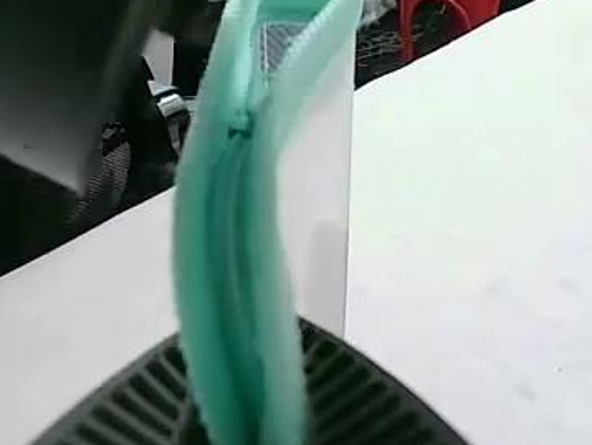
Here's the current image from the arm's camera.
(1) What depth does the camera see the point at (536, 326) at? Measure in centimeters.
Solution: 34.2cm.
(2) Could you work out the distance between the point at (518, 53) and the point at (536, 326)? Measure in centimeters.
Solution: I get 28.7cm.
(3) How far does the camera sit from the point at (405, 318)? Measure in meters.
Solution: Around 0.366m.
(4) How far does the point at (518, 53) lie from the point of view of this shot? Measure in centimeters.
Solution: Roughly 56.2cm.
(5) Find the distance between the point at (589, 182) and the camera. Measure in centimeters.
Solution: Depth: 41.7cm.
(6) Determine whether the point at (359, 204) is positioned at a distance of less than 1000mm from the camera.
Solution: yes
